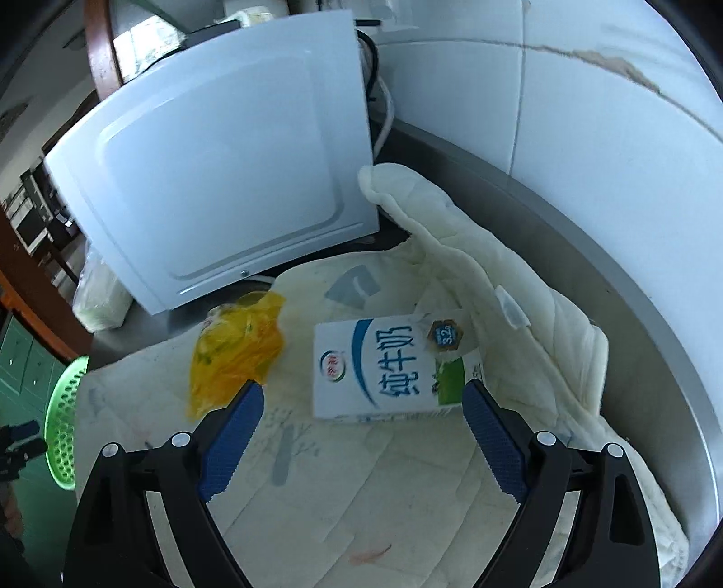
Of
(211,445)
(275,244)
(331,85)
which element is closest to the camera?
(211,445)

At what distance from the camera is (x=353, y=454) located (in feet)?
0.547

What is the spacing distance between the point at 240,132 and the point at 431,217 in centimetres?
19.2

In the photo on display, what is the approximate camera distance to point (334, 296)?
24.1cm

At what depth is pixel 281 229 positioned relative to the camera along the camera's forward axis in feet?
0.974

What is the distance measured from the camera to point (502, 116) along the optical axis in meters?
0.151

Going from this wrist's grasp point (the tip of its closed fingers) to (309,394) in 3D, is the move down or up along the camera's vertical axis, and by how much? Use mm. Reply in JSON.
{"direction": "down", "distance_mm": 26}

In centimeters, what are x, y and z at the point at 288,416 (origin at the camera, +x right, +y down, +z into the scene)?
(-5.2, 7.8, 18.7)

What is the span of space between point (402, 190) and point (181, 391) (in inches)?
9.67

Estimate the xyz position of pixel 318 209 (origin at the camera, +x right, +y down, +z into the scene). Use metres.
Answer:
(-0.047, -0.111, 0.295)

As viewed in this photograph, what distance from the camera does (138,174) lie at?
0.180m

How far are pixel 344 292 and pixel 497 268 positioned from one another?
0.142 meters

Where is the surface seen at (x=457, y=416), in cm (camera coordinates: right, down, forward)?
(6.7, 7.4, 17.4)

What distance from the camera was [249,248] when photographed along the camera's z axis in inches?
11.76

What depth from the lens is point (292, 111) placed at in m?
0.203

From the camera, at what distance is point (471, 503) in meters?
0.134

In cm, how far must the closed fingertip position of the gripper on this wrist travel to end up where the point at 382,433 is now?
6.6

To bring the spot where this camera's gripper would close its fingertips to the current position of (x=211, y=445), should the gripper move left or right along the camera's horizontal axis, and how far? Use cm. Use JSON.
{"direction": "left", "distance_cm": 4.5}

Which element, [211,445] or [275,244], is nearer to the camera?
[211,445]

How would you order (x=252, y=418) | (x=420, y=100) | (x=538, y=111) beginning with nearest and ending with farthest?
(x=252, y=418), (x=538, y=111), (x=420, y=100)

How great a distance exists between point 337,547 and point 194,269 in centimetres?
31.2

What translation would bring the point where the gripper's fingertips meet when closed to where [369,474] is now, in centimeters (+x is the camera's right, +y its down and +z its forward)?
(0.5, 7.0, 2.8)

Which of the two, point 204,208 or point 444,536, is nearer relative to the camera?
point 444,536

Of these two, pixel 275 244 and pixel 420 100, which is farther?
pixel 275 244

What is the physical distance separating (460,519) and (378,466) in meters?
0.066

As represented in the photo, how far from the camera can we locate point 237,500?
0.148 m

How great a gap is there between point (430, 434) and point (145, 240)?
33.1 centimetres
